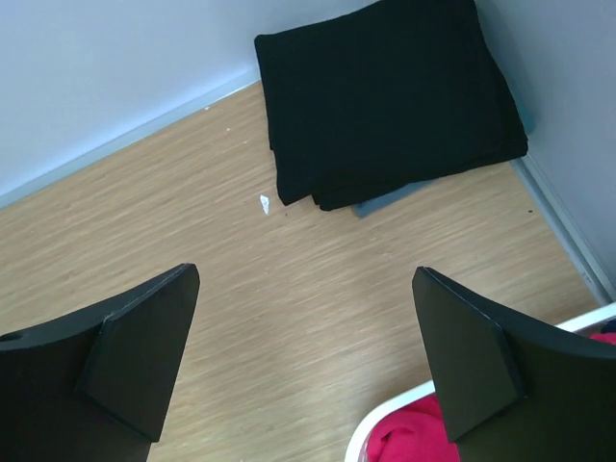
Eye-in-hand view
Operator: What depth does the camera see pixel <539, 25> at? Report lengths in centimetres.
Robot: about 35.1 centimeters
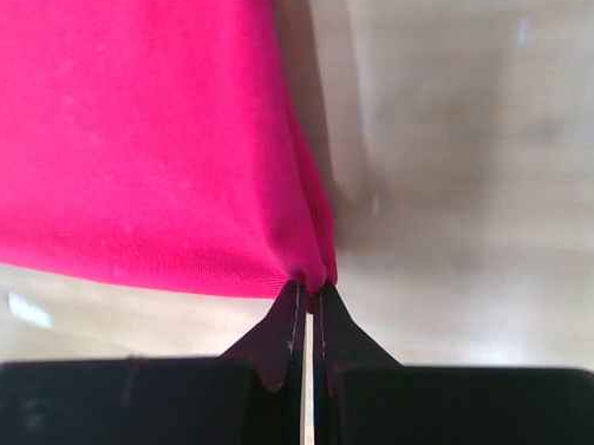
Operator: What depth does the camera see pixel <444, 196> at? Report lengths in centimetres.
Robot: about 13.2 centimeters
